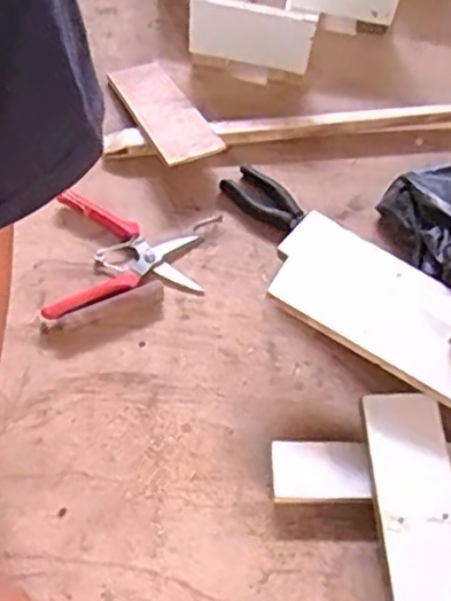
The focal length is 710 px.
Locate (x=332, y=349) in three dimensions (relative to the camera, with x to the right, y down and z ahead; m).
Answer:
(0.104, 0.046, 0.700)

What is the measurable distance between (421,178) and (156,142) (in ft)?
0.956

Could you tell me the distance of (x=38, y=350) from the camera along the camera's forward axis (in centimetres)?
66.9

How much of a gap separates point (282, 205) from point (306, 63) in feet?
0.693

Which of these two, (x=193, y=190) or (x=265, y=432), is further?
(x=193, y=190)

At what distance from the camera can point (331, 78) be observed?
0.867 meters

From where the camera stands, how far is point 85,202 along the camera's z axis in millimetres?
745

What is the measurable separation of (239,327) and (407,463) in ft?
0.649

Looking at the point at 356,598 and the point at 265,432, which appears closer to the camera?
the point at 356,598

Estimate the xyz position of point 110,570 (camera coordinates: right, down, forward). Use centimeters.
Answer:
(-9.1, 21.1, 58.3)

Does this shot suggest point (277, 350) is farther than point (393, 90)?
No

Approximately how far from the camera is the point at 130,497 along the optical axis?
0.612 meters

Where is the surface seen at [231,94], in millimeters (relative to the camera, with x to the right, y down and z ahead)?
(8, -262, 876)

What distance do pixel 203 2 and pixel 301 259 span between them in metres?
0.344

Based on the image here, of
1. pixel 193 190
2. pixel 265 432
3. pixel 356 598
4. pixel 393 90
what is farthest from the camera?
pixel 393 90

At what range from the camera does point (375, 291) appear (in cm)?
65.9

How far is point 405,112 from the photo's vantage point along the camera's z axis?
839 mm

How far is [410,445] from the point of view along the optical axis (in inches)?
24.35

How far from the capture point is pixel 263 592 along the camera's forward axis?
0.585m

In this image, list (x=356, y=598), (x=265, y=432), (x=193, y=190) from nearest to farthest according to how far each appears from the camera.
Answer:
1. (x=356, y=598)
2. (x=265, y=432)
3. (x=193, y=190)

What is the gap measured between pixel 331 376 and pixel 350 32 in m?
0.487

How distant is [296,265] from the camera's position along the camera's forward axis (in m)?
0.681

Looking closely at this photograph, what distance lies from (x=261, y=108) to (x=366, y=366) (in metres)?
0.365
